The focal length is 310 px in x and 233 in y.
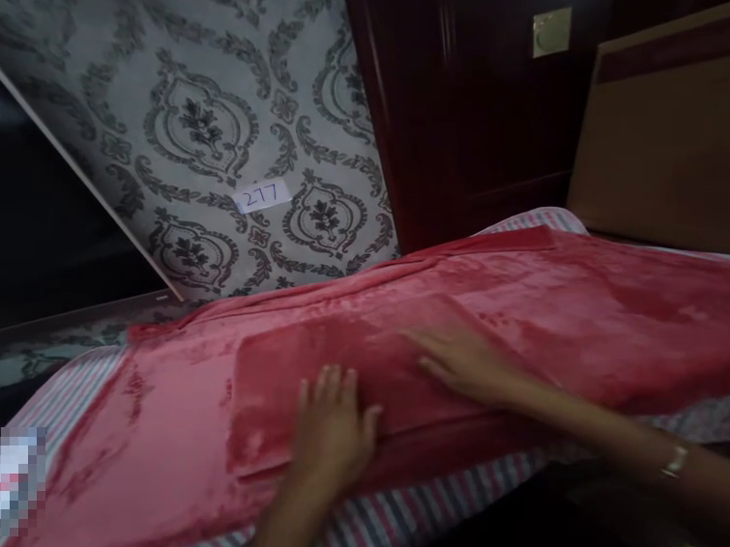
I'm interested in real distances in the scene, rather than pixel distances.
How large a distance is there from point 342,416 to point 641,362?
436 mm

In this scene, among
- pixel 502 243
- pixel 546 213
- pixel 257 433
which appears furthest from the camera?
pixel 546 213

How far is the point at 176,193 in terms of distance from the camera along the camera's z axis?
622 mm

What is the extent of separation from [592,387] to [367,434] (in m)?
0.32

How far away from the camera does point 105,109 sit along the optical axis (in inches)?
19.78

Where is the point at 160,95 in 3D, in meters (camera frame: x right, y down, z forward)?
(-0.377, -0.431, 0.526)

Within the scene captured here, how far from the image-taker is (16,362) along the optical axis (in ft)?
2.30

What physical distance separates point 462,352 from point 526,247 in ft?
1.98

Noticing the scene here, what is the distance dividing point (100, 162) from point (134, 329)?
1.689 ft

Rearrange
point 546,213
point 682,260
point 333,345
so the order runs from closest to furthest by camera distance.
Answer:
point 333,345 < point 682,260 < point 546,213

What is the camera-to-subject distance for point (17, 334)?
65.1cm

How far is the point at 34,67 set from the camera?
0.44m

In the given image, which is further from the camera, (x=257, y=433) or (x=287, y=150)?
(x=287, y=150)

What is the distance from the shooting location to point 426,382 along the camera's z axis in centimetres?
41.2

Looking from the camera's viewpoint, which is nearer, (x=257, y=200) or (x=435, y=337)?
(x=435, y=337)

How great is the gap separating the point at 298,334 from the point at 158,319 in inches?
21.02

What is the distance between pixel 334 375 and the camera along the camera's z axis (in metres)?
0.39

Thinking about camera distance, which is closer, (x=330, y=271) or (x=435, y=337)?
(x=435, y=337)

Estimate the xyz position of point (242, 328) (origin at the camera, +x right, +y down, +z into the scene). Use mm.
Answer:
(-291, 173, 693)

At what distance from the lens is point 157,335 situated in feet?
2.38

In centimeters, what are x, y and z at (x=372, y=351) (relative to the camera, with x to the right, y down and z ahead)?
(0.8, 15.7, 48.2)

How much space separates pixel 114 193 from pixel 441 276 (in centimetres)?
76.9

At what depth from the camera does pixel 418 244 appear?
923mm
